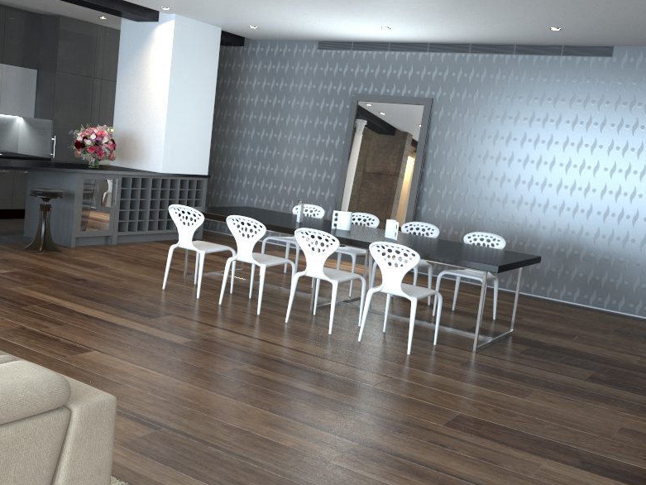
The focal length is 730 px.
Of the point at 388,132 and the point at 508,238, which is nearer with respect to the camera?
the point at 508,238

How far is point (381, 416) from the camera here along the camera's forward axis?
13.8 feet

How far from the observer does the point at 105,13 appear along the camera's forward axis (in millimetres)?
10019

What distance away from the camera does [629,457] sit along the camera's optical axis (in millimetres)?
4045

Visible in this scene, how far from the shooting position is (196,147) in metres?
10.2

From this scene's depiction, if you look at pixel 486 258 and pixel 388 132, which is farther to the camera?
pixel 388 132

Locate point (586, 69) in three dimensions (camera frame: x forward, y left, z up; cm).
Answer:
(853, -304, 199)

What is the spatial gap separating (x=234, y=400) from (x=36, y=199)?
5.81m

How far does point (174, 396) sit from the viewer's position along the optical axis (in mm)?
4139

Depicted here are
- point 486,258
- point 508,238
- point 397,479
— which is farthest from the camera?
point 508,238

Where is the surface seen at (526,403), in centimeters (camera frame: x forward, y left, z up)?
(477, -131, -104)

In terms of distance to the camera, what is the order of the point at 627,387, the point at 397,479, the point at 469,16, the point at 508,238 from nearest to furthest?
the point at 397,479
the point at 627,387
the point at 469,16
the point at 508,238

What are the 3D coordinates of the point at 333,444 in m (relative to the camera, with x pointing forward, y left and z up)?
(3.74, -0.05, -1.02)

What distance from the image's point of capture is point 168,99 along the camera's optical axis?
955 cm

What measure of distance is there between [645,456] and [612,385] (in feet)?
4.61

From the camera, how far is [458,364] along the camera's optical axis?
5.51 metres

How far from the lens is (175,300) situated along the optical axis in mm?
6513

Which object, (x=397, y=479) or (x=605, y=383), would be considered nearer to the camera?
(x=397, y=479)

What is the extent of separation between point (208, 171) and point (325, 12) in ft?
13.4

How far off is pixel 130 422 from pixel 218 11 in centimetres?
637

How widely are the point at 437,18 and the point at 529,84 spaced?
5.53 feet

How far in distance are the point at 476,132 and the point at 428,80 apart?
97cm

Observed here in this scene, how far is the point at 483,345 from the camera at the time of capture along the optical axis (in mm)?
6112
